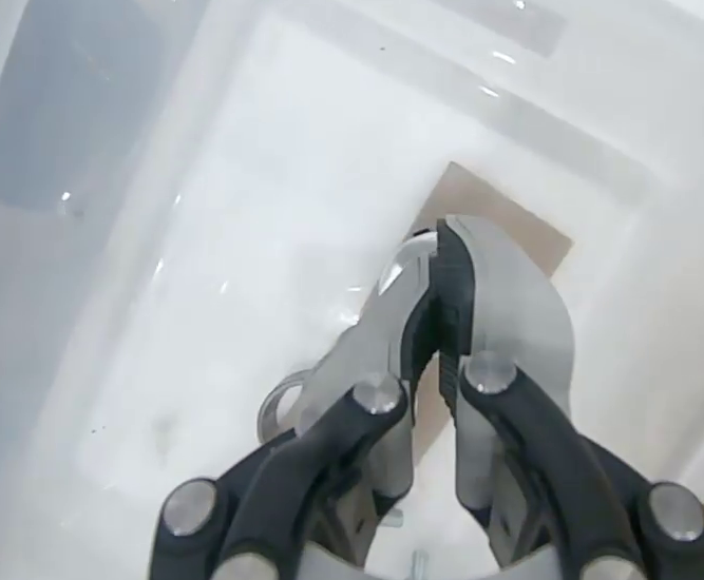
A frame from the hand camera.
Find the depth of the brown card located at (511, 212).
around 0.198 metres
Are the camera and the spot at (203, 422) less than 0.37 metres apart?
yes
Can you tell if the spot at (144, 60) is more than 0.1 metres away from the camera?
yes
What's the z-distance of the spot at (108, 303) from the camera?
around 0.236 metres
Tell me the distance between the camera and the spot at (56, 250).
around 0.233 metres
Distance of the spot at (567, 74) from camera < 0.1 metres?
no
